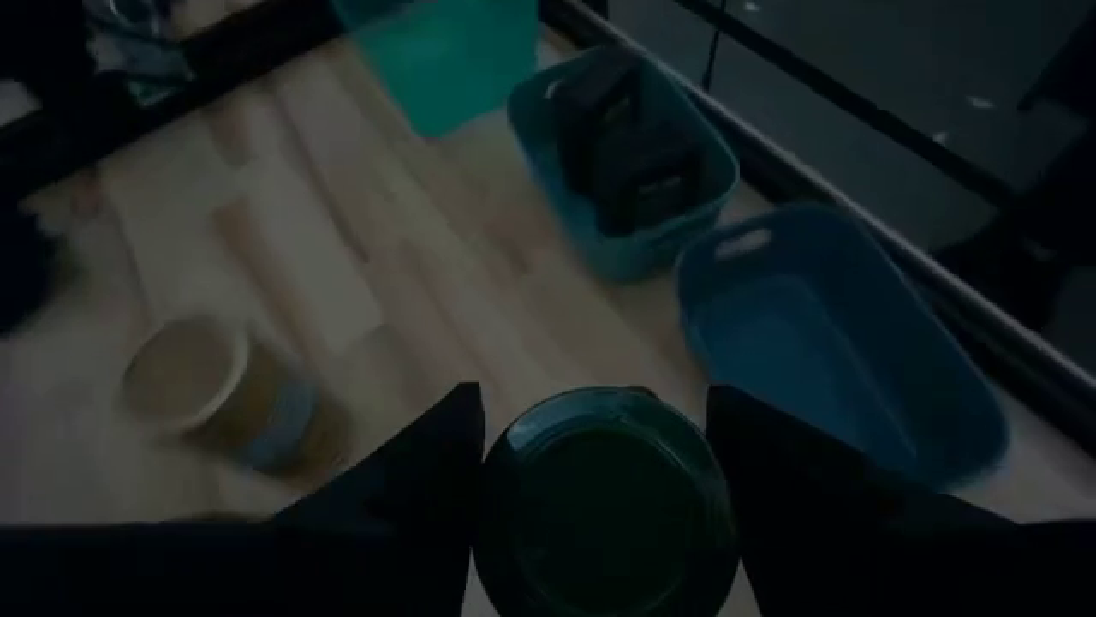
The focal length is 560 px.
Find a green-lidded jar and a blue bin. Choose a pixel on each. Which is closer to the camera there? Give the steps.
Green-lidded jar: at (603, 513), depth ≈ 8.6 cm
Blue bin: at (841, 371), depth ≈ 31.5 cm
Comparison: 8.6 < 31.5
Closer to the camera: green-lidded jar
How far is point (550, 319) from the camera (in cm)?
35.3
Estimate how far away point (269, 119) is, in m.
0.481
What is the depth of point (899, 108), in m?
1.485
